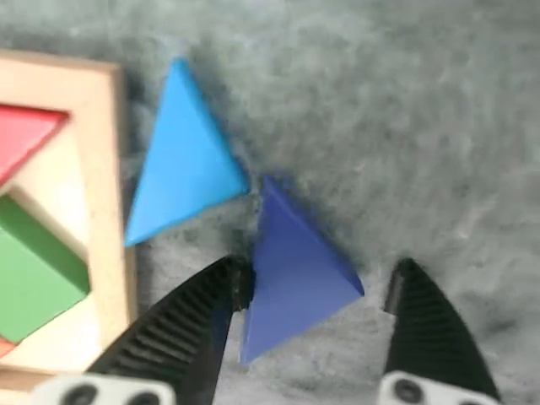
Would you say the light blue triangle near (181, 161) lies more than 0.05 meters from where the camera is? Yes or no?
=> yes
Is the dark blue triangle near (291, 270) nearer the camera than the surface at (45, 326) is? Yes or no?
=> yes
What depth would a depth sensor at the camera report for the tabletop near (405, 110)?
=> 0.09 meters
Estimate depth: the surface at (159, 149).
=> 0.09 meters
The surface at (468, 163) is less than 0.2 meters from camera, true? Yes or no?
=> yes
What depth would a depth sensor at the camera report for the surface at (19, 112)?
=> 0.08 meters
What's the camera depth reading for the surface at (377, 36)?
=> 0.08 meters
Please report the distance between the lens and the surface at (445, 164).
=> 0.10 meters
